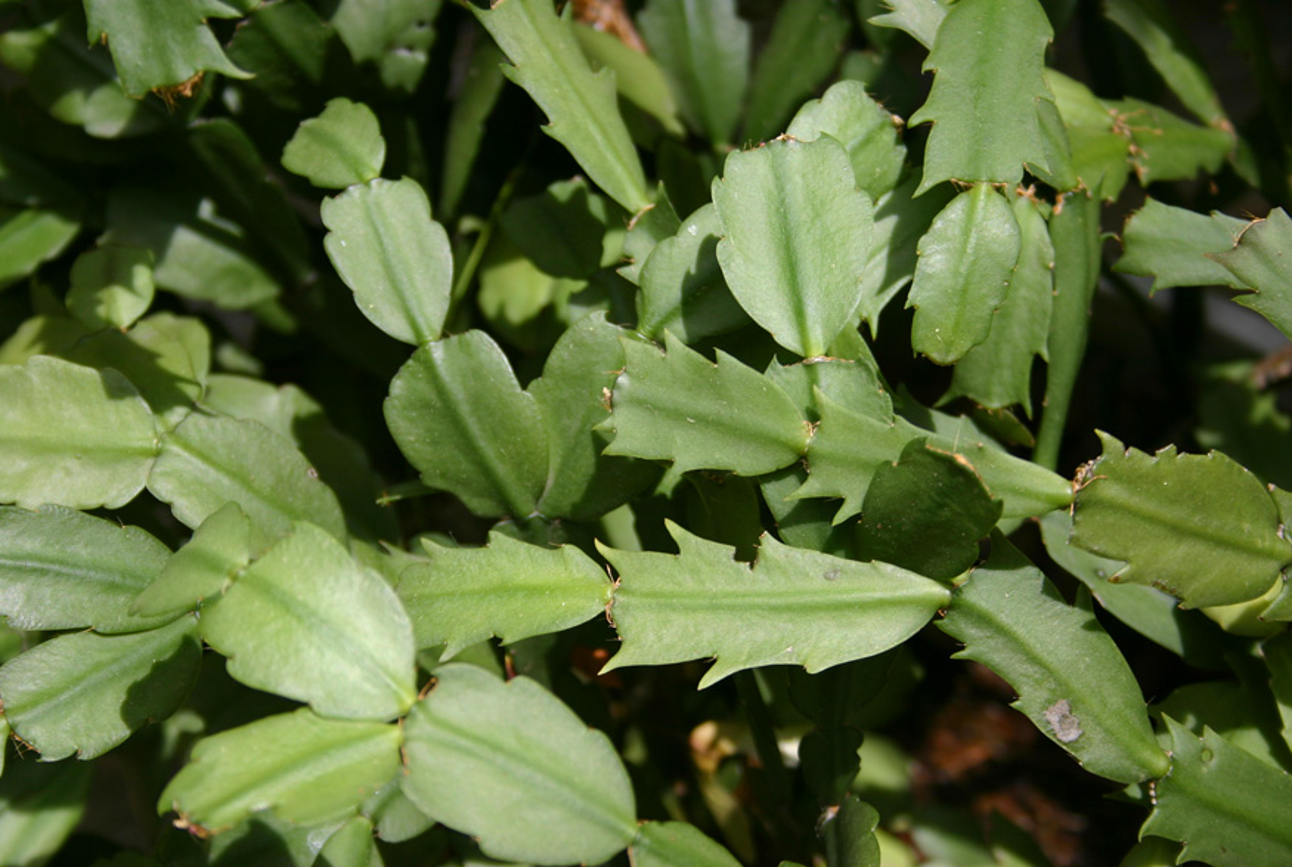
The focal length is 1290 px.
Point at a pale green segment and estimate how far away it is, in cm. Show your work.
Pixel: (761, 607)
Opposite edges: (613, 607), (944, 604)
Size in the image = √((944 - 613)² + (607 - 604)²) = 331 px
Physical size ≈ 4.7 cm
Distance from the camera = focal length × physical size / size in the image = 1290 × 4.7 / 331 = 18.3 cm
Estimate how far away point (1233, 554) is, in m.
0.186
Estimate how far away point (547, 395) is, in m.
0.207
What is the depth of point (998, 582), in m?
0.189
